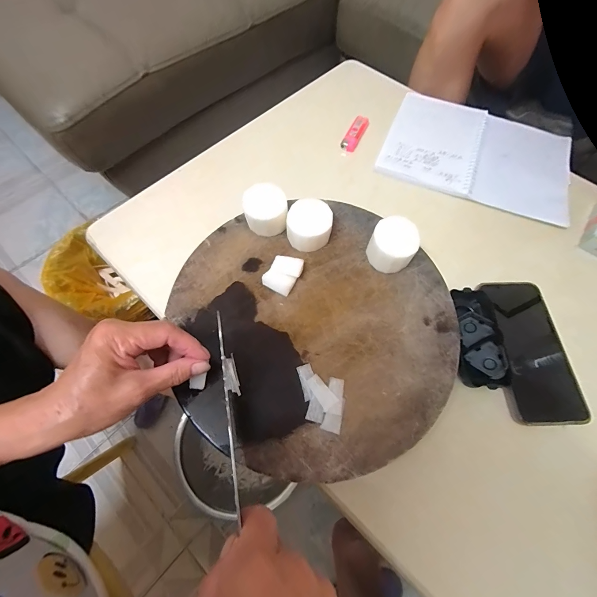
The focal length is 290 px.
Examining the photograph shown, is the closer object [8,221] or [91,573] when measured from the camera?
[91,573]

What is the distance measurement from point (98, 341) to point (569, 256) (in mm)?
553

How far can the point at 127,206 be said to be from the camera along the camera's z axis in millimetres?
425

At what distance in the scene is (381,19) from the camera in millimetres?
852

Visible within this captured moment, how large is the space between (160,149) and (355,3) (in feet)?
2.321

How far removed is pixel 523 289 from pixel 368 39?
0.932m

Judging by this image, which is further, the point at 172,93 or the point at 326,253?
the point at 172,93

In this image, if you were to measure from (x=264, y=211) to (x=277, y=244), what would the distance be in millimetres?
44

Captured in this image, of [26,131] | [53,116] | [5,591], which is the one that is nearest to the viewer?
[5,591]

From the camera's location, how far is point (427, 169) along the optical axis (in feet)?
1.495

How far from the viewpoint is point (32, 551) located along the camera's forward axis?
273 mm

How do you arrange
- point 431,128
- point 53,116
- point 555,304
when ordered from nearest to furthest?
point 555,304
point 431,128
point 53,116

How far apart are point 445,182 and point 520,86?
0.492 m

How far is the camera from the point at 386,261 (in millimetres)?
323

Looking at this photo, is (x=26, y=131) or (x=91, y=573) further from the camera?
(x=26, y=131)

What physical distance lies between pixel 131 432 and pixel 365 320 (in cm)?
70.5

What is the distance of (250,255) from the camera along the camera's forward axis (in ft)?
1.133

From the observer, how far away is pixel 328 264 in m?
0.344

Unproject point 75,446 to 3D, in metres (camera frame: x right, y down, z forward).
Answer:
(-0.524, 0.348, 0.690)

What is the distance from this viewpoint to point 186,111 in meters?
0.783

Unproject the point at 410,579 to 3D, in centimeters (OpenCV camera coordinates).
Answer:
(9.7, 24.4, 25.5)

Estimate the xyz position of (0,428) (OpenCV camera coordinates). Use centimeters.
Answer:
(-20.9, 9.1, 20.6)

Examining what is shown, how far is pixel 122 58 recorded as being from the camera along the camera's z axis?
881 mm
